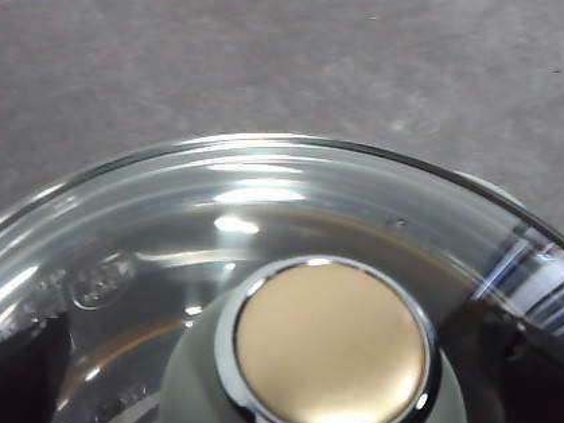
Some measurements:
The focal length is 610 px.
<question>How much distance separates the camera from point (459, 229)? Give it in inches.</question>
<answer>About 9.0 inches.</answer>
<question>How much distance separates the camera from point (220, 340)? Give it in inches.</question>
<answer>About 4.9 inches.</answer>
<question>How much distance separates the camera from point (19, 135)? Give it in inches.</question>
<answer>About 16.4 inches.</answer>
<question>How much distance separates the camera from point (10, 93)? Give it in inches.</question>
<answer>About 17.5 inches.</answer>
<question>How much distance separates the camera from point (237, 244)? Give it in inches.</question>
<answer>About 9.1 inches.</answer>
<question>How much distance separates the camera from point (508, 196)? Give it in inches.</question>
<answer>About 17.1 inches.</answer>
